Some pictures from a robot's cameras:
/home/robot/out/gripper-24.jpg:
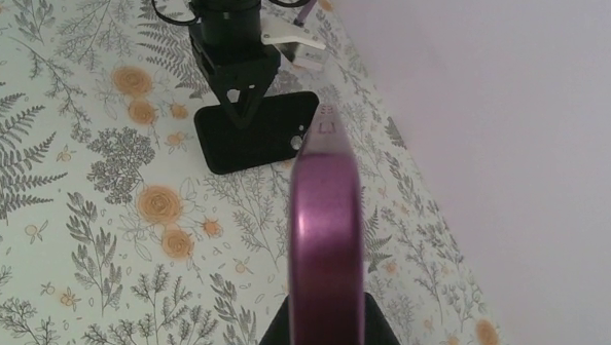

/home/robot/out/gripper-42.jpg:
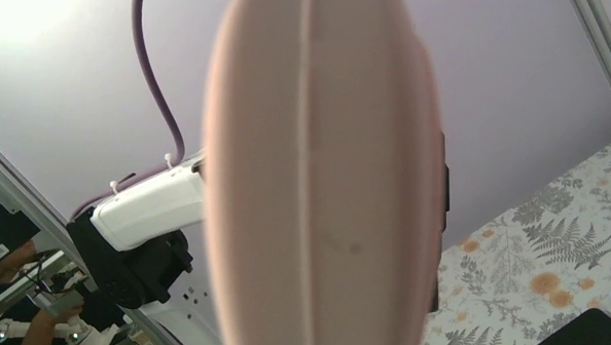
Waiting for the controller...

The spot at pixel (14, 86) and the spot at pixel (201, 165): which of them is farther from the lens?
spot at pixel (14, 86)
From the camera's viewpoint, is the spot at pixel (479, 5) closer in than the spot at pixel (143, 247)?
No.
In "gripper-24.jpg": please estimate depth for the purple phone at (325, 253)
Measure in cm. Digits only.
6.3
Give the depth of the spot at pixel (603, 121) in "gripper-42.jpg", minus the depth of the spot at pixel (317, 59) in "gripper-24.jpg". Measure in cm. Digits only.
35.0
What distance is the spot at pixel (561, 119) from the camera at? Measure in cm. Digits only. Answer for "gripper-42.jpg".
82.1
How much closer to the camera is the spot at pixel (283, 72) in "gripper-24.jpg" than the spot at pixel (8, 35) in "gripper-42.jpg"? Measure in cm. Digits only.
13.2
